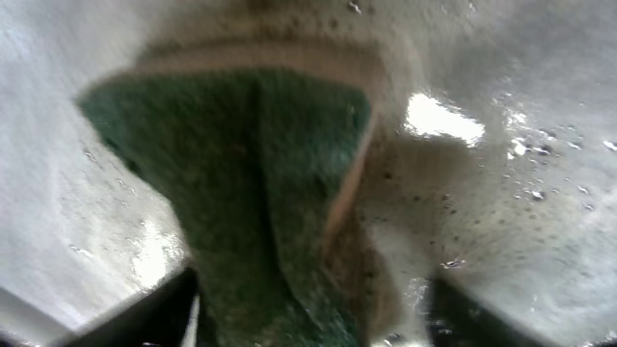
Question: Using depth, how far is the point at [55, 260] from the point at [588, 225]?
A. 15 centimeters
B. 33 centimeters
Answer: A

Question: Compute the depth of the point at [588, 225] in camera coordinates.
A. 15 centimeters
B. 8 centimeters
C. 27 centimeters
Answer: B

Question: How far is the point at [522, 105] from where the picture was taken?
A. 4 centimeters
B. 7 centimeters
C. 2 centimeters
D. 11 centimeters
Answer: B

Question: Depth to the point at [310, 61], please.
Answer: 7 centimeters

